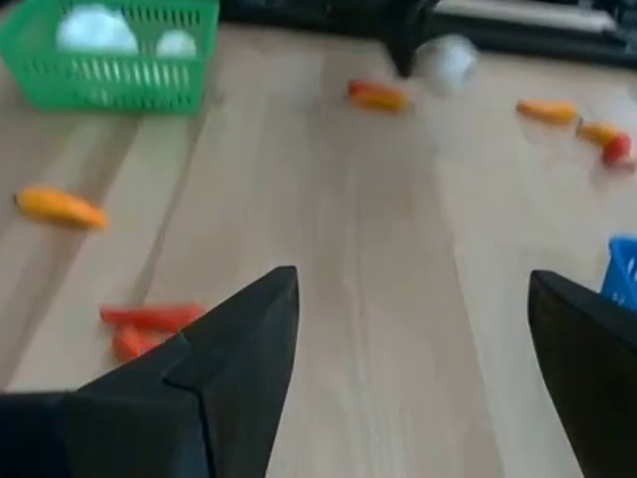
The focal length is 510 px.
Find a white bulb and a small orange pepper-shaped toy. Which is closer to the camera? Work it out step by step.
White bulb: pixel (449, 55), depth ≈ 39.8 cm
Small orange pepper-shaped toy: pixel (43, 202), depth ≈ 31.0 cm
Compare the depths: 31.0 < 39.8
Closer to the camera: small orange pepper-shaped toy
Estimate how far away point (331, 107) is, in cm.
45.8
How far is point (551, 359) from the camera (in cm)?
9.3
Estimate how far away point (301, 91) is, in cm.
47.2
